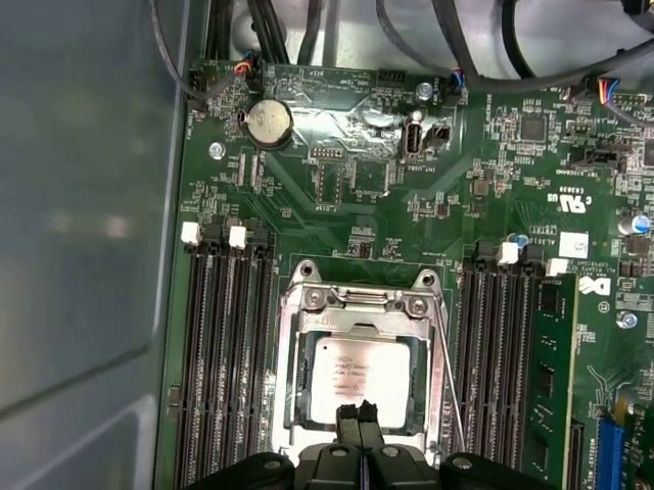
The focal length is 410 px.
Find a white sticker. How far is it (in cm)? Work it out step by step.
Location: (573, 244)
Opposite edges: (559, 244), (587, 246)
Apparent size = sqrt((587 - 559)**2 + (246 - 244)**2) = 28 px
True size ~ 1.3 cm
Depth = focal length * true size / apparent size = 410 * 1.3 / 28 = 19.0 cm
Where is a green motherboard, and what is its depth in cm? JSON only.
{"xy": [534, 176], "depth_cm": 18.7}
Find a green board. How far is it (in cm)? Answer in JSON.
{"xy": [375, 218], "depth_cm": 18.8}
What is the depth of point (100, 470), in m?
0.149
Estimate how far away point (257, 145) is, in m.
0.189
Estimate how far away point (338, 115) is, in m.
0.189
